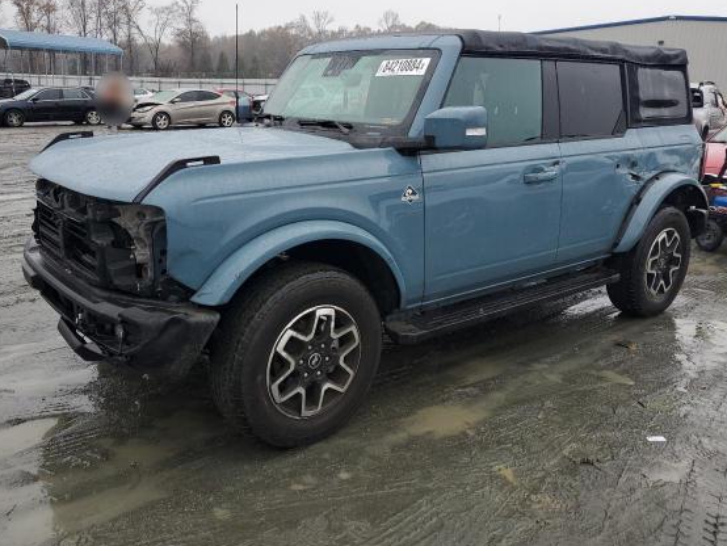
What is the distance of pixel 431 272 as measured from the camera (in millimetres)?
3822

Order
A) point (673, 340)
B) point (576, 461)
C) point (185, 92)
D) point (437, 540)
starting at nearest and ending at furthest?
point (437, 540) < point (576, 461) < point (673, 340) < point (185, 92)

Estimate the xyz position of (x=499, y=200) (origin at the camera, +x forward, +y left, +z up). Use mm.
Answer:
(4049, -813, 437)

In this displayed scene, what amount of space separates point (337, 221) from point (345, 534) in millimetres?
1453

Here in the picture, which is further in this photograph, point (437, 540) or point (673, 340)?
point (673, 340)

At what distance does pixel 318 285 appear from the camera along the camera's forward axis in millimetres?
3271

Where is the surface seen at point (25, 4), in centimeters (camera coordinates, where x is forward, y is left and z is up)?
(6585, 3365, 2672)

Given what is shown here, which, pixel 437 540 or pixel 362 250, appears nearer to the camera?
pixel 437 540

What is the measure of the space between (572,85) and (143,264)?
10.5 ft

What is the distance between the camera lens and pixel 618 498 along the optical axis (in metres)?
3.14

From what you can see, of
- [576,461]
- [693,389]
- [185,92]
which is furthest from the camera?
[185,92]

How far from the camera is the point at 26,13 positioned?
66060 mm

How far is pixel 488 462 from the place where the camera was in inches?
133

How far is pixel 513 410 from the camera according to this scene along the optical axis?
13.0 ft

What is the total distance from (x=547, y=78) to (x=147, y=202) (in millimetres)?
2880

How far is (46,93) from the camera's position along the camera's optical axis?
22.7 metres

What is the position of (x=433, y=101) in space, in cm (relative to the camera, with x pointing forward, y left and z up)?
(378, -39, 96)

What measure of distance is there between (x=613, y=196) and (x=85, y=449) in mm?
3810

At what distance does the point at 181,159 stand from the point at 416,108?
1466 millimetres

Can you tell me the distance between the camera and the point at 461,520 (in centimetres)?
294

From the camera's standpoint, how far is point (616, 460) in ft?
11.3

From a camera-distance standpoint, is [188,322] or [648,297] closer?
[188,322]

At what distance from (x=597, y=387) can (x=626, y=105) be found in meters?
2.19
